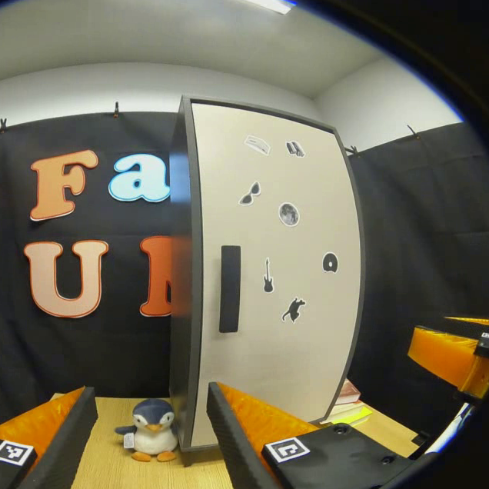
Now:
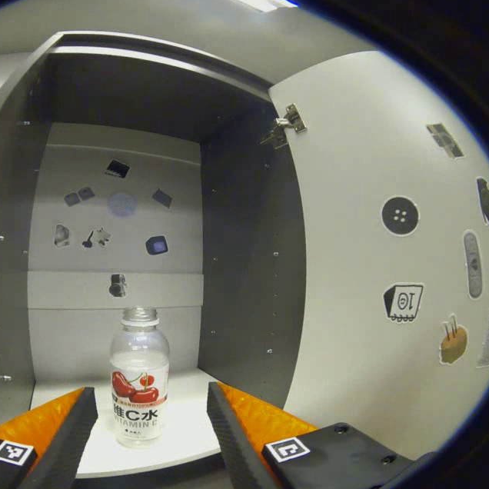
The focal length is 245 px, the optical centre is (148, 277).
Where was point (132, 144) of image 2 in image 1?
hidden
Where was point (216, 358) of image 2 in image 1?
hidden
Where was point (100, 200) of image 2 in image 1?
hidden
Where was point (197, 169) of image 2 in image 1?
hidden
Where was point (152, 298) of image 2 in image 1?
hidden
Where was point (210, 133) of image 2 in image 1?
hidden
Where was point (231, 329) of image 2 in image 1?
hidden
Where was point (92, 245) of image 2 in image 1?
hidden
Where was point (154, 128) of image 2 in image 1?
hidden
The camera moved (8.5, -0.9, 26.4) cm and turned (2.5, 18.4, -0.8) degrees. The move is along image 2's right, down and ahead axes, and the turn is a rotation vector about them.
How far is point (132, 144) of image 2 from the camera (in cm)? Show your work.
Same point in image 1: hidden, so can't triangulate
Depth: about 47.6 cm
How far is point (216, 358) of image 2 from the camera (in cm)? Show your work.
Same point in image 1: hidden, so can't triangulate
Depth: about 45.4 cm
